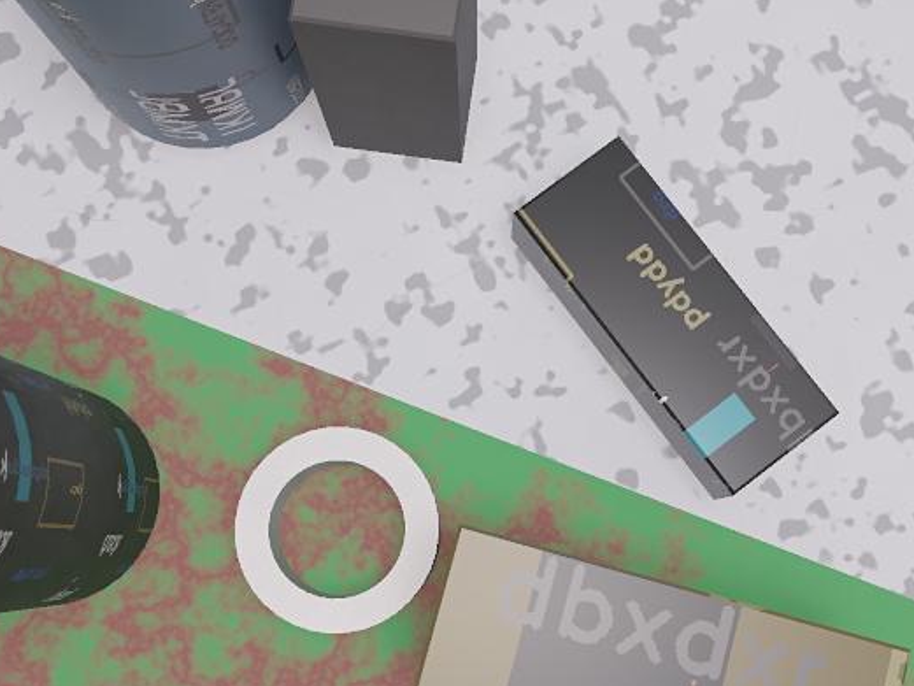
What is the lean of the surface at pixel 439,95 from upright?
about 0°
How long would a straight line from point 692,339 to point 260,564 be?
about 11.3 cm
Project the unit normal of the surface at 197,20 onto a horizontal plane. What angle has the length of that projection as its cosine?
about 0°
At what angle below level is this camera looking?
about 82°
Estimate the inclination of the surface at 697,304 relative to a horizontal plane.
about 0°
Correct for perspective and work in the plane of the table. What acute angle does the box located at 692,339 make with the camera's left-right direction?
about 53°
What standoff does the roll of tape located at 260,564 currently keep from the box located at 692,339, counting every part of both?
about 5.3 cm
